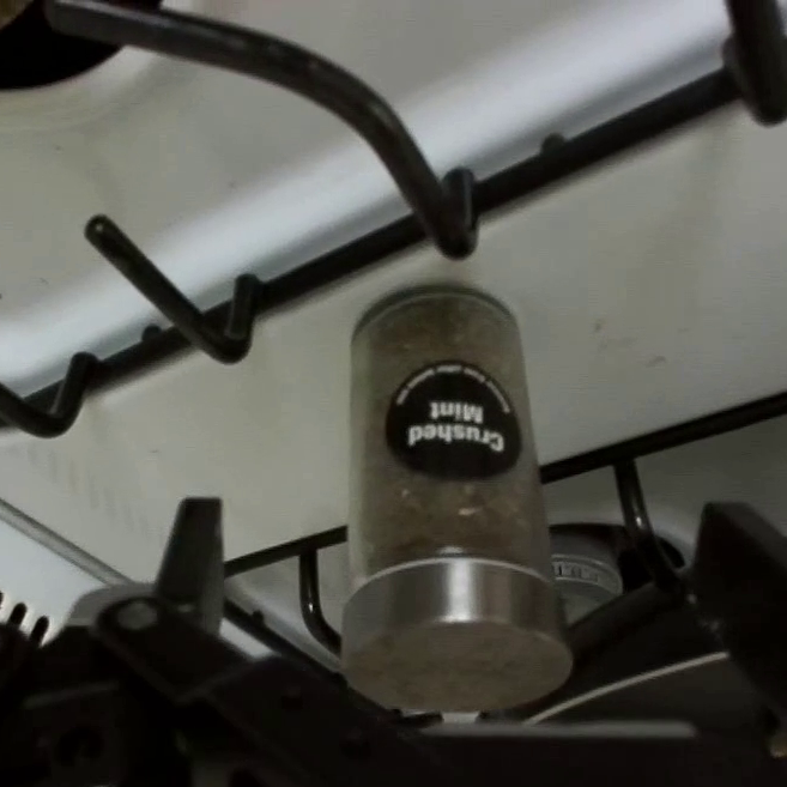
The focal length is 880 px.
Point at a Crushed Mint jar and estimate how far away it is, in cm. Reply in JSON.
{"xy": [448, 478], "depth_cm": 17.7}
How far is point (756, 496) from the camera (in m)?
0.298
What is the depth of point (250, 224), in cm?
22.6
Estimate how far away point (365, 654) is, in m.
0.169
